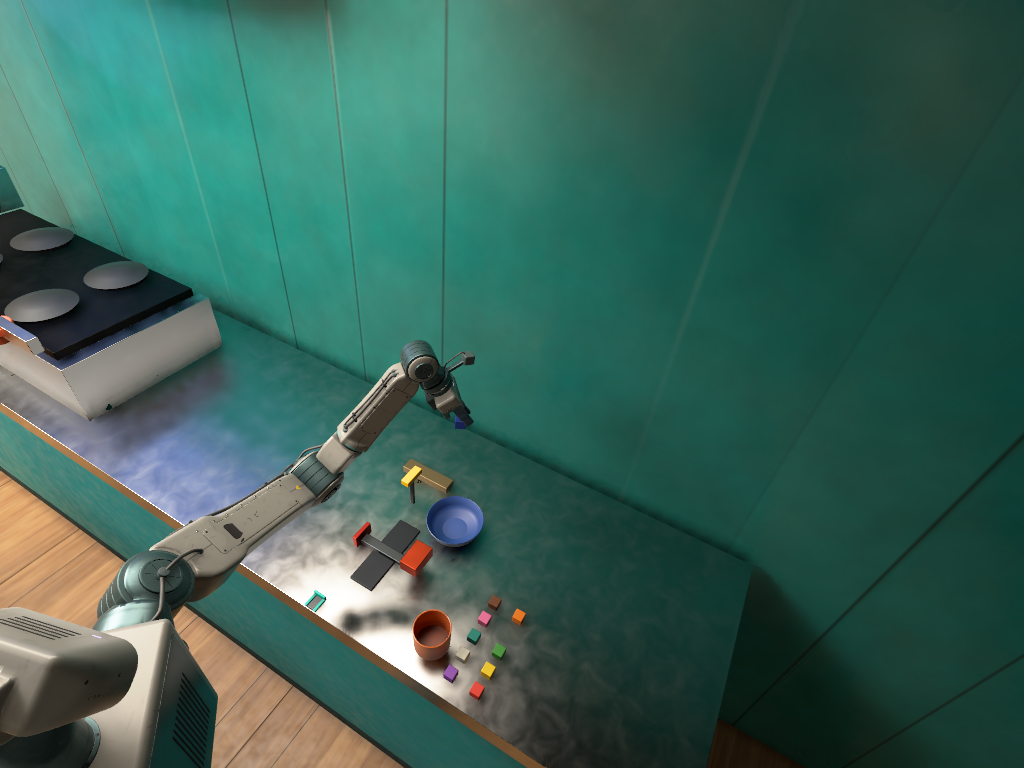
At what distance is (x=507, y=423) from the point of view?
1.792 m

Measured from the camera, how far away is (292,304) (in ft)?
6.614

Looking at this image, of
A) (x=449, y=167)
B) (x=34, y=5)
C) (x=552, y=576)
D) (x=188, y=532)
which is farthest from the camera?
(x=34, y=5)

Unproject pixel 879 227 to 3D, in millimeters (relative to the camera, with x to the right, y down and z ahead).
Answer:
(669, -285, 997)

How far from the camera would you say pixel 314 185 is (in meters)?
1.632

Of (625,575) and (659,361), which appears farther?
(625,575)

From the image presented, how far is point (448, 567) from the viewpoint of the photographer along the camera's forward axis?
4.817ft

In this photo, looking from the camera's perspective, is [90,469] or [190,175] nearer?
[90,469]

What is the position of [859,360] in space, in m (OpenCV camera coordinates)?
(0.725, -0.049, 1.141)

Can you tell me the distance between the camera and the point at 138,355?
179.5 cm

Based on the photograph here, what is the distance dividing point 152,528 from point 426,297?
1194mm

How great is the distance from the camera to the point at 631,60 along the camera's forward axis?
1.046 metres

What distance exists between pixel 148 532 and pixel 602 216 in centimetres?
180.4

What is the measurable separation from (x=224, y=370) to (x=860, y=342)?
6.393 ft

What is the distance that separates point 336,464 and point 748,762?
1946mm

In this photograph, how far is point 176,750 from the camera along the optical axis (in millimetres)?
703

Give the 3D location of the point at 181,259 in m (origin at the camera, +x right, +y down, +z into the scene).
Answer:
(-1.341, -0.505, 2.221)

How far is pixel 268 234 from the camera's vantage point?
1863 millimetres

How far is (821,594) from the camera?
5.040 ft

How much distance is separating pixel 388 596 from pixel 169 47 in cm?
169.8

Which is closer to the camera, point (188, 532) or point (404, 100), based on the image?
point (188, 532)

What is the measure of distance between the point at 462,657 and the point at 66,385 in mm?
1432

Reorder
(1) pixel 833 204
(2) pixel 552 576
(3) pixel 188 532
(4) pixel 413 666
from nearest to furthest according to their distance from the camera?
1. (3) pixel 188 532
2. (1) pixel 833 204
3. (4) pixel 413 666
4. (2) pixel 552 576
